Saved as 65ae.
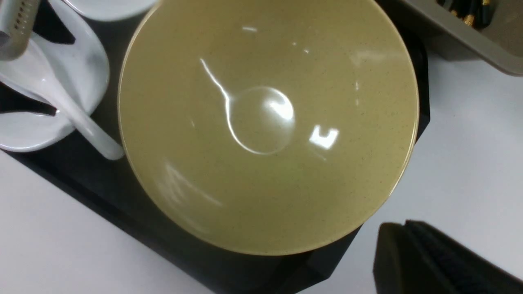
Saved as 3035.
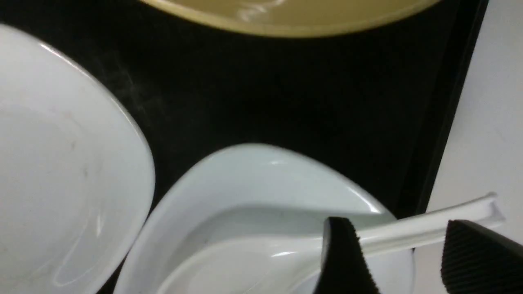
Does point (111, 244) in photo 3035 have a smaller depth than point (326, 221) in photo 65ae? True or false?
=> true
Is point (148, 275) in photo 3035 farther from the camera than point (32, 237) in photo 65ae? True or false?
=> false
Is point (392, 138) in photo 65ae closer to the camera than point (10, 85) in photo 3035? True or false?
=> false
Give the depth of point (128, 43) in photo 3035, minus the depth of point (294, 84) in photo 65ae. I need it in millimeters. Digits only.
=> -158
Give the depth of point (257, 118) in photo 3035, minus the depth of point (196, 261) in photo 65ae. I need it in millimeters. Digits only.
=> -144
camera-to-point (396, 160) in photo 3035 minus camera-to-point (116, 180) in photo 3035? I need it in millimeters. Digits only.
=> 50
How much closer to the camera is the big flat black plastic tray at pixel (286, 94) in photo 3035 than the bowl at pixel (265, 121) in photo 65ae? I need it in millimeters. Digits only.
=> 146
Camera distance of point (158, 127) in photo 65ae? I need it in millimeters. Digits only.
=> 292
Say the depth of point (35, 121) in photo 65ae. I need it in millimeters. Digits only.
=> 326
